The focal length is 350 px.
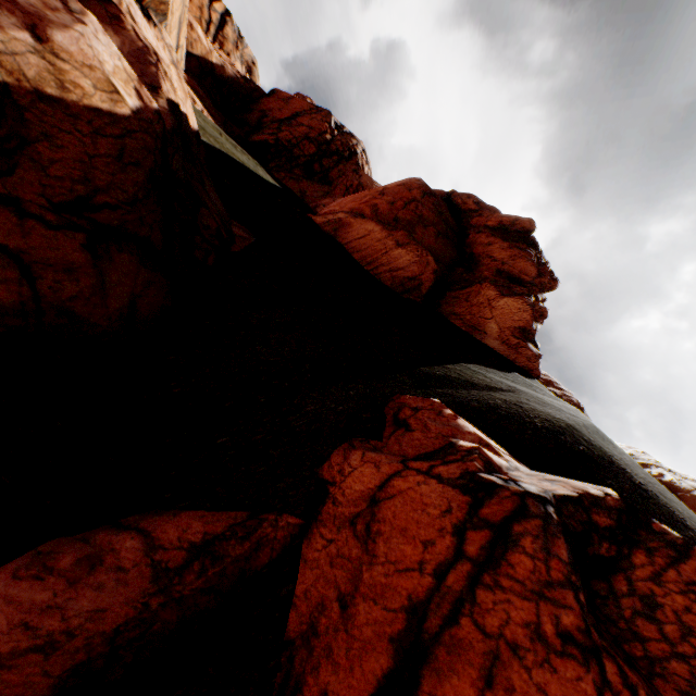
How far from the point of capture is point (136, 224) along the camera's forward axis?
7.02 metres

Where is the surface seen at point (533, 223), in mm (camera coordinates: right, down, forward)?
(9025, -6060, 16938)

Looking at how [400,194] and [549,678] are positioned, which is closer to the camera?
[549,678]

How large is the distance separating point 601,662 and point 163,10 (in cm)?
1954

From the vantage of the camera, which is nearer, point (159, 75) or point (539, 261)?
point (159, 75)

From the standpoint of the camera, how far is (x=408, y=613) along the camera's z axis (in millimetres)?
3348

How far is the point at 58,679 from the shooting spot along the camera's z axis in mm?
3002

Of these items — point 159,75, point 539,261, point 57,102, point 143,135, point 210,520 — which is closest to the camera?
point 210,520

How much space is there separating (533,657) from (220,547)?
3.22 m

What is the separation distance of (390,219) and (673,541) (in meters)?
16.0

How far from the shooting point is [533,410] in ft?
24.2

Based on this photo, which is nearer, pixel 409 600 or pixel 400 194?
pixel 409 600

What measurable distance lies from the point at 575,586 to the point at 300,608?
2.74 m

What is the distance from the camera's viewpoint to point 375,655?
3.22 meters

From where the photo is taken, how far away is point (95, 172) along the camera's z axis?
623 cm

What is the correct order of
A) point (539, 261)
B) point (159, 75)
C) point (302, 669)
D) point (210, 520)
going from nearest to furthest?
1. point (302, 669)
2. point (210, 520)
3. point (159, 75)
4. point (539, 261)

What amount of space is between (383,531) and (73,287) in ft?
19.3

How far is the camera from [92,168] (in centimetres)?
619

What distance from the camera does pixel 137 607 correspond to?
3488 mm

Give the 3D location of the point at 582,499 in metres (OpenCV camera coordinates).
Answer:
(2.72, 1.76, 4.04)

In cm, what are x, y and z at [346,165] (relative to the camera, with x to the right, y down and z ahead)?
(-16, -1760, 3362)

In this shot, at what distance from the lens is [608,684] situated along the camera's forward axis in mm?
2648

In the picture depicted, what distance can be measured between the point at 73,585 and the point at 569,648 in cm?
450
